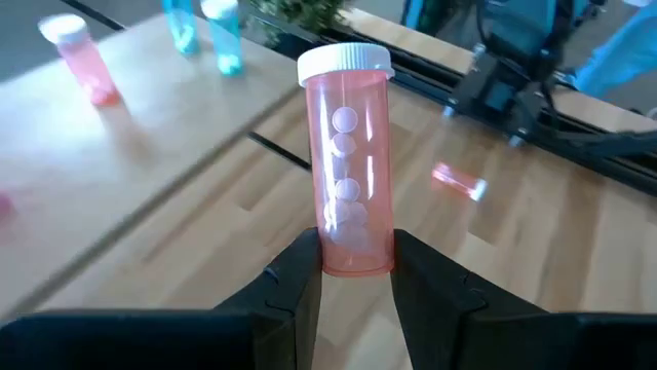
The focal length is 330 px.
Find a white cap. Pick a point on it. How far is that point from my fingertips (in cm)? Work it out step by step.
Where the fingertips would meet: pixel (361, 246), depth ~ 11.0 cm
White cap: pixel (345, 62), depth ~ 9.0 cm
Forward = object depth - fingertip depth = 9.0 - 11.0 = -2.0 cm
Right of the fingertips ~ -0.6 cm
Down from the fingertips ~ -5.3 cm
Straight-line distance = sqrt(forward**2 + right**2 + down**2) = sqrt((-2.0)**2 + (-0.6)**2 + (-5.3)**2) = 5.7 cm
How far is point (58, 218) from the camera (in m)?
0.208
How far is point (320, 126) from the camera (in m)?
0.096
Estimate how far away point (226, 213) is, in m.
0.386
